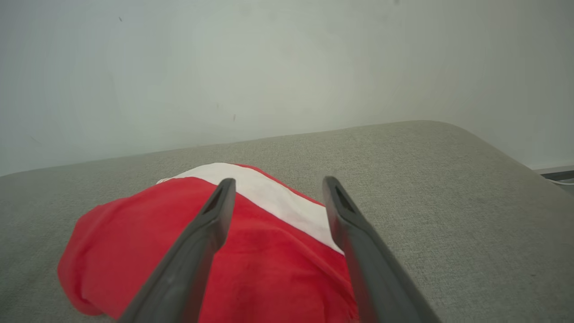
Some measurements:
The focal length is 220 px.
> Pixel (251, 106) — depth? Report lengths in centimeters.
I'd estimate 53.2 centimeters.
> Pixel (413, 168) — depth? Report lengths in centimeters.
I'd estimate 27.8 centimeters.
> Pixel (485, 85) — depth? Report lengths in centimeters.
I'd estimate 50.4 centimeters.
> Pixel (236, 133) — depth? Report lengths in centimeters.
I'd estimate 57.0 centimeters.
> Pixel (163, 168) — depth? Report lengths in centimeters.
I'd estimate 33.8 centimeters.
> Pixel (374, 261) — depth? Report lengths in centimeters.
I'd estimate 6.4 centimeters.
